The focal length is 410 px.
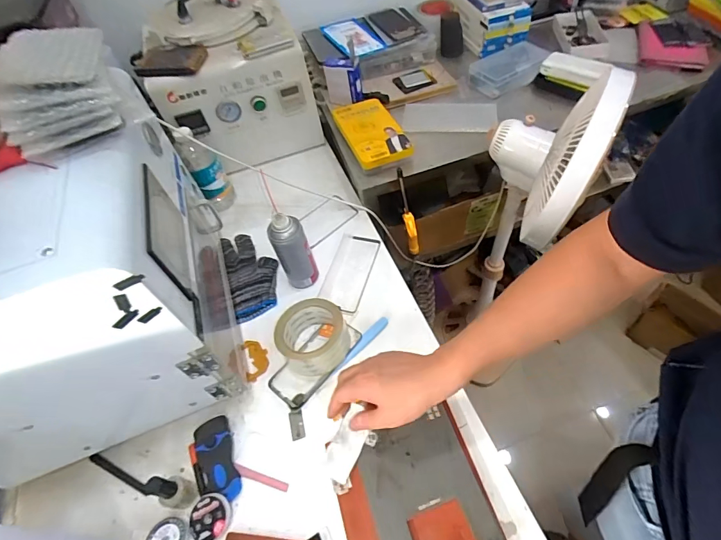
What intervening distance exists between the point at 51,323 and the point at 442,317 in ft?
3.931

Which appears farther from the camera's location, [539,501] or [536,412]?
[536,412]

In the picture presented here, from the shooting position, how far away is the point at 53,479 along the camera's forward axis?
1.881ft

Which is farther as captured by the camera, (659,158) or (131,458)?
(131,458)

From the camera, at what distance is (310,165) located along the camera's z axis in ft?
2.791

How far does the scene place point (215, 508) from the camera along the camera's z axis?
532 millimetres

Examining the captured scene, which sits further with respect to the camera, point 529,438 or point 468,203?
point 529,438

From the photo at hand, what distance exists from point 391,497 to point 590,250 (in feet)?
1.198

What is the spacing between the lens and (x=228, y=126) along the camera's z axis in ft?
2.622

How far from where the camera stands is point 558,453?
44.15 inches

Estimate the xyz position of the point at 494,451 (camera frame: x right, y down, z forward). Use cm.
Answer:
(17.4, 22.9, 53.5)

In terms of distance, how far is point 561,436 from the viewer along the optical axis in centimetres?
114.4

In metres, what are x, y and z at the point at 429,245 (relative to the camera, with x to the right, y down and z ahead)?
(0.165, -0.061, 0.936)

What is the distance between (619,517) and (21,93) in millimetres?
729

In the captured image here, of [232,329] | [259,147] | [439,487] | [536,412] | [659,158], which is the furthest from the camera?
[536,412]

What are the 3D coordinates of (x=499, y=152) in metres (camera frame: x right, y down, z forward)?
(0.254, -0.213, 0.703)

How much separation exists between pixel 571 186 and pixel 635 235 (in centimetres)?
24.5

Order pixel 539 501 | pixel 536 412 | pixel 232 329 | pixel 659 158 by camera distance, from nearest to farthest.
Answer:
pixel 659 158
pixel 232 329
pixel 539 501
pixel 536 412

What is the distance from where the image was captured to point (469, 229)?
96.0 cm

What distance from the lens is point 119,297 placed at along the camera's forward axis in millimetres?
379

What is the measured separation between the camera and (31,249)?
14.52 inches

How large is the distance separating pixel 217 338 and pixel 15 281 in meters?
0.329

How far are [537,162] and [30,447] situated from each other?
0.800 m
